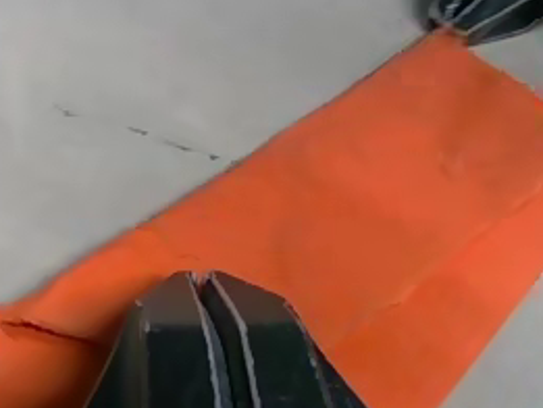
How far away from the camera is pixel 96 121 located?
0.116 m

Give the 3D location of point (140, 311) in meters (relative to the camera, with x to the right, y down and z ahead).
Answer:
(-0.014, 0.011, 0.085)

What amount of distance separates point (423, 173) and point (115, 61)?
49 mm

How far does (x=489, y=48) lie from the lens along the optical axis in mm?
156

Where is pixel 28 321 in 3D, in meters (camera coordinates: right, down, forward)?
(-0.028, 0.014, 0.092)

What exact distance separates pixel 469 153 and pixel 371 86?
0.019 metres

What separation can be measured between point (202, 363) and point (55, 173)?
47 millimetres

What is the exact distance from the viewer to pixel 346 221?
117 millimetres

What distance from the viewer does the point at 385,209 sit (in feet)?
0.395

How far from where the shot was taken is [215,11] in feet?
0.449

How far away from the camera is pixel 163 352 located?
0.074 metres

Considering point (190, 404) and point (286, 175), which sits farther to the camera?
point (286, 175)

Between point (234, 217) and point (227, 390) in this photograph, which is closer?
point (227, 390)

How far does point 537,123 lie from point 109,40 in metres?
0.070

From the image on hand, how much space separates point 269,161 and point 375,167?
0.016 meters

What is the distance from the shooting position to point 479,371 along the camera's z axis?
112mm

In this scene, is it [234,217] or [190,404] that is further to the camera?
[234,217]

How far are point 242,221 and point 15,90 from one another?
0.037 m

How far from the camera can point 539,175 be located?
5.30 inches

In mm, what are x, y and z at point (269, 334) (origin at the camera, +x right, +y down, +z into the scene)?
(0, 12, 79)

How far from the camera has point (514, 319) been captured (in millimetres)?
119
